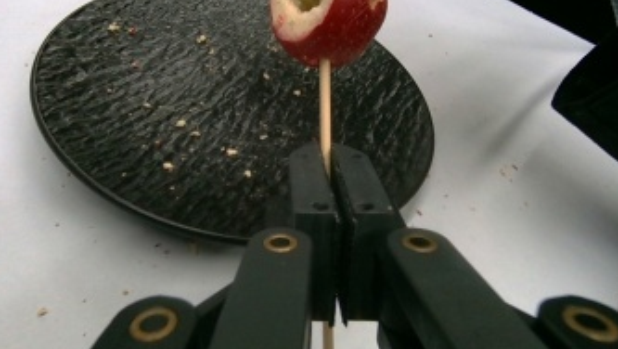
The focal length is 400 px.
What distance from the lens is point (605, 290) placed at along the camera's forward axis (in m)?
0.215

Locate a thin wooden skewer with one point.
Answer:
[325, 108]

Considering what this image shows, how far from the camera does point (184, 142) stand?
0.187m

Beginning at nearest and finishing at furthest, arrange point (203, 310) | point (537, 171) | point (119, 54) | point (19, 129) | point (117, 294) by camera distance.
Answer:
1. point (203, 310)
2. point (117, 294)
3. point (19, 129)
4. point (119, 54)
5. point (537, 171)

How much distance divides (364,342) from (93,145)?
135 mm

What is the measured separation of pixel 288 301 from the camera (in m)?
0.058

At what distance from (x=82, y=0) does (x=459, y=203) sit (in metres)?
0.270

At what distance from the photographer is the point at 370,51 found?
0.885 ft

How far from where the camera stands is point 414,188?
7.58 inches

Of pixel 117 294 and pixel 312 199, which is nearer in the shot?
pixel 312 199

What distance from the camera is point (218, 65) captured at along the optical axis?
0.767 ft

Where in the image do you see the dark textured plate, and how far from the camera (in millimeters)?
(119,119), 180 millimeters

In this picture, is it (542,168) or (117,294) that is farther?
(542,168)

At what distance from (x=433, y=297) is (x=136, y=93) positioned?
0.599 feet

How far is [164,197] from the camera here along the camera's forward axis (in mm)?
154

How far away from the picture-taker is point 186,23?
0.805ft

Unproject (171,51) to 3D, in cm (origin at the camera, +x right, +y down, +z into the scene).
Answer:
(-8.0, -7.2, 22.7)

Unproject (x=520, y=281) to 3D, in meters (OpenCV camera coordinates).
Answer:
(0.102, 0.051, 0.203)

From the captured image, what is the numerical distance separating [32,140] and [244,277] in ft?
0.544
